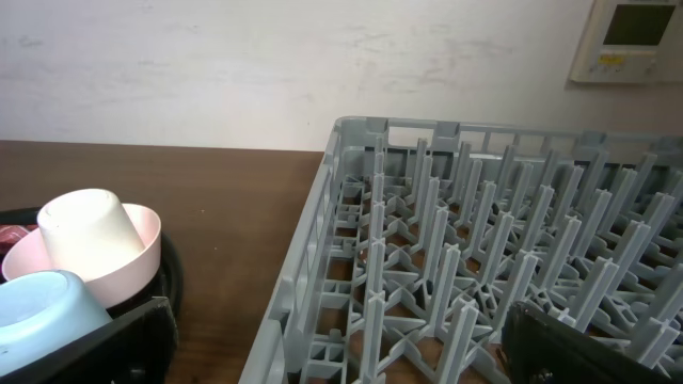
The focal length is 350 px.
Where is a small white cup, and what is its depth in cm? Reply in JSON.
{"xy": [93, 243], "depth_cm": 29.6}
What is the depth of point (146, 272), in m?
0.311
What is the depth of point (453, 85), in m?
0.558
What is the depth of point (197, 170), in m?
0.552
